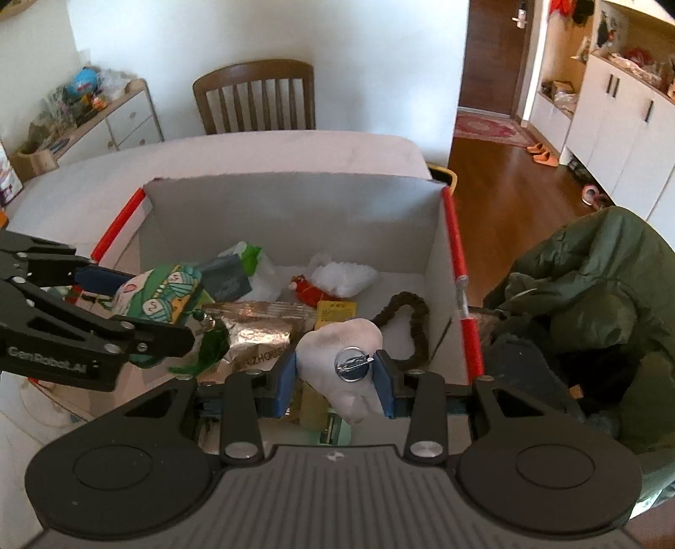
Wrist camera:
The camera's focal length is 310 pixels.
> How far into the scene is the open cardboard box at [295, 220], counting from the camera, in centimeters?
Approximately 27.0 centimeters.
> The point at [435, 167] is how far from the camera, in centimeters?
Close to 120.7 centimeters.
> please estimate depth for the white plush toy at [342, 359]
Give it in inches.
The white plush toy at [342, 359] sits about 5.4 inches away.
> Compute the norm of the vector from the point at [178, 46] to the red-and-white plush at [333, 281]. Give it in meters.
Straight line: 1.252 meters.
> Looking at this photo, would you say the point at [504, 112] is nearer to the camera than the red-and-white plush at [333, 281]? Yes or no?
no
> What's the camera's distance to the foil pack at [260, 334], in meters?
Maybe 0.224 meters.
